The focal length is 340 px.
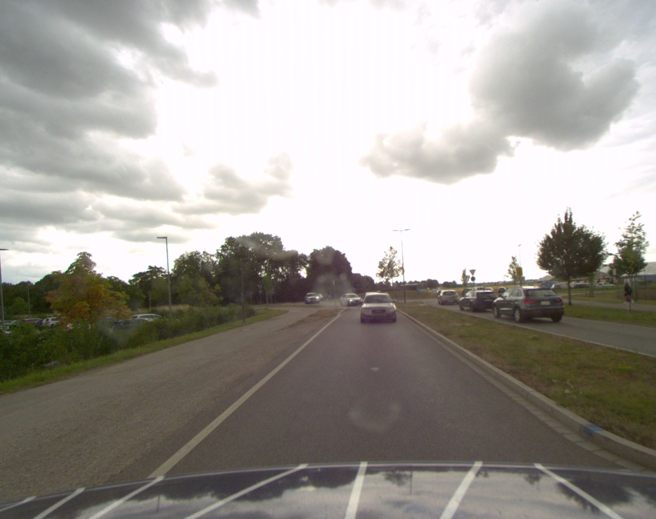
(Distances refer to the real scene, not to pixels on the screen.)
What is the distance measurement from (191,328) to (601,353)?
2105 cm

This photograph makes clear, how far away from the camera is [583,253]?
21.1 m

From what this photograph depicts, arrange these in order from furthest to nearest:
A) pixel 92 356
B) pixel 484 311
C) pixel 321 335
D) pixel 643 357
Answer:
pixel 484 311
pixel 92 356
pixel 321 335
pixel 643 357

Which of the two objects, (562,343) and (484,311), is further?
(484,311)

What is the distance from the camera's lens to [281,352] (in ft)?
32.9

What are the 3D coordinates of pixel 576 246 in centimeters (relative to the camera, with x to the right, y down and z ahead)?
(1691, -91, 2149)

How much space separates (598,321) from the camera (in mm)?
13613

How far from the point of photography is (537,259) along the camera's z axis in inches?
951

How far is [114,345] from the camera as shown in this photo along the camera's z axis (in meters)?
14.7

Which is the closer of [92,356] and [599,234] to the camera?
[92,356]

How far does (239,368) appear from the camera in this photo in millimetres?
8222

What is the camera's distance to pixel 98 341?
1500 centimetres

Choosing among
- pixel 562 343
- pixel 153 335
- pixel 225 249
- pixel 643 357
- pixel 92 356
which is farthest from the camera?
pixel 225 249

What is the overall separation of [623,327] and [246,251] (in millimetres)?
70310

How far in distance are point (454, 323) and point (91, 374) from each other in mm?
12967

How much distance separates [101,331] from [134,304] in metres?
43.3

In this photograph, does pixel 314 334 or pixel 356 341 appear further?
pixel 314 334

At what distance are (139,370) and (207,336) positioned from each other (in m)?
6.55

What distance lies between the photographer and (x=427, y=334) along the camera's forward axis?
11.8 m

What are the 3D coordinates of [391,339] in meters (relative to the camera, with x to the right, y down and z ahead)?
(2.13, 2.65, 10.80)

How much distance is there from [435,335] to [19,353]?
12.9m

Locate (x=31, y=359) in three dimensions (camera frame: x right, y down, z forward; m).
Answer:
(-9.01, 3.13, 11.24)

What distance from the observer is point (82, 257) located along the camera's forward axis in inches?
695
